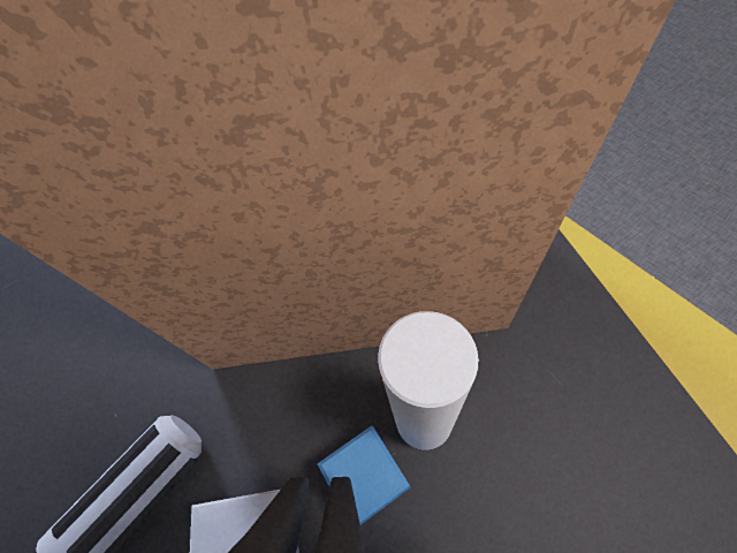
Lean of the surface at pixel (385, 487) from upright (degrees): 89
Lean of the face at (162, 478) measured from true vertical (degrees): 22
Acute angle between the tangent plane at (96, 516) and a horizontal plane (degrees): 6
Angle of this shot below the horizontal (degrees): 61
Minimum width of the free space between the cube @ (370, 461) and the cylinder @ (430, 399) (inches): 0.3
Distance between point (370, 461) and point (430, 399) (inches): 2.5
